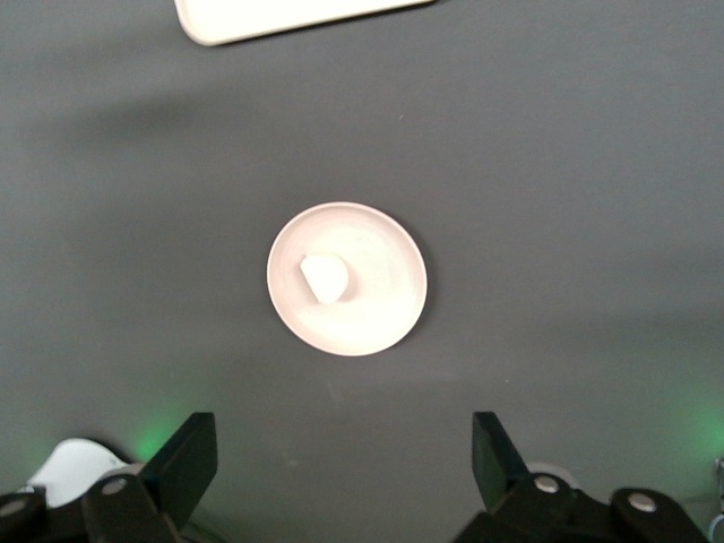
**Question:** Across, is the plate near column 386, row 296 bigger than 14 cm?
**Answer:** Yes

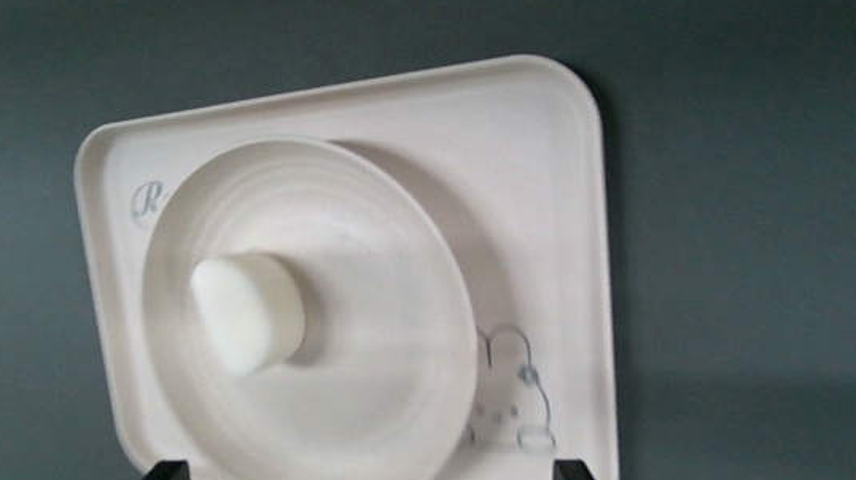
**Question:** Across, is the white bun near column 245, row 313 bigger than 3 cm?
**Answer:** Yes

